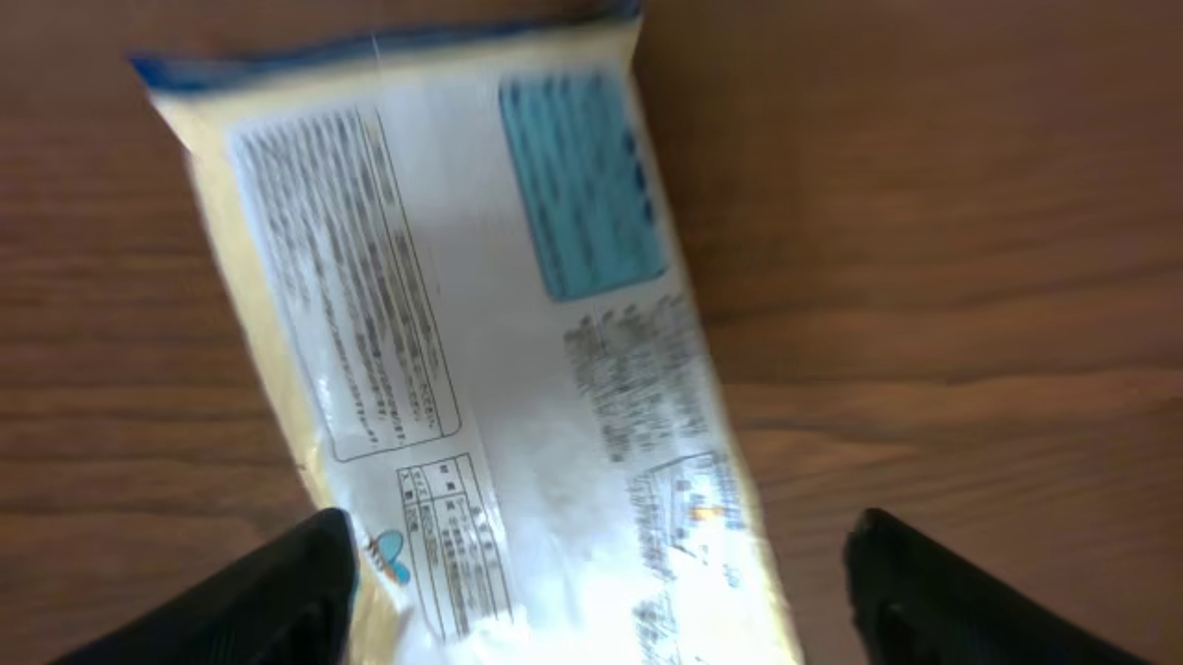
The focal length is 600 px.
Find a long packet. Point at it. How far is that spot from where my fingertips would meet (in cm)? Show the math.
Where the fingertips would meet: pixel (590, 546), depth ≈ 9.5 cm
Long packet: pixel (426, 167), depth ≈ 14.4 cm
Ahead = object depth − fingertip depth = 14.4 − 9.5 = 4.9 cm
Right of the fingertips ≈ -4.0 cm
Down from the fingertips ≈ -7.4 cm
Distance = √(ahead² + right² + down²) = √(4.9² + (-4.0)² + (-7.4)²) = 9.7 cm
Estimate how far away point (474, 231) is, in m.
0.15
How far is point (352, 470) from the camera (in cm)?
14.2
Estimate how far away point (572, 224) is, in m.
0.15
